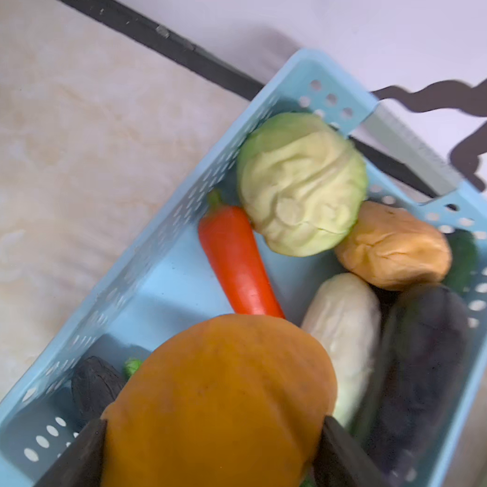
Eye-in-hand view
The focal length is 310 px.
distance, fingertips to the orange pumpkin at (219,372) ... 3 cm
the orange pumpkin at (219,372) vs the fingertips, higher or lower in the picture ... higher
